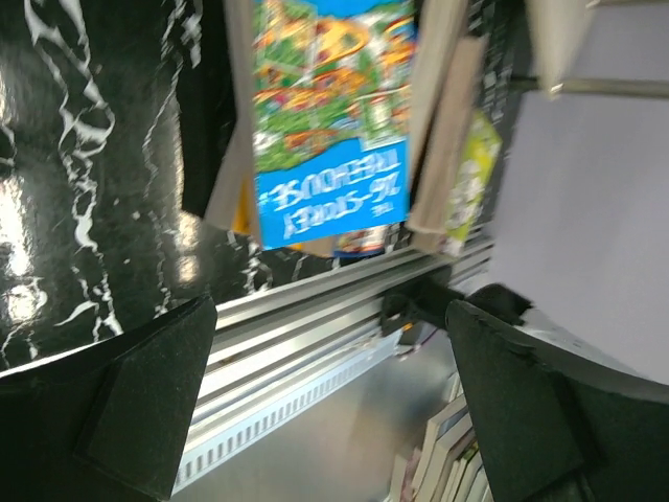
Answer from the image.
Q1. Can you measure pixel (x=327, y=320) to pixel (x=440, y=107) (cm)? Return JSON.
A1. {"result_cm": 25.4}

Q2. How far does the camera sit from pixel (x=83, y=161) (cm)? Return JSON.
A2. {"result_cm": 22.2}

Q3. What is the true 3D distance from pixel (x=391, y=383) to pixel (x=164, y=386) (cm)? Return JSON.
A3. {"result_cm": 58.8}

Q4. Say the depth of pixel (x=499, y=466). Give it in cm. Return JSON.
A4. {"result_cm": 10.3}

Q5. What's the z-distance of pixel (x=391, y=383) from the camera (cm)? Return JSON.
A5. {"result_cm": 65.1}

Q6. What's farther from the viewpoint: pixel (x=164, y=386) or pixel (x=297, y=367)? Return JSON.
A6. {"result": "pixel (x=297, y=367)"}

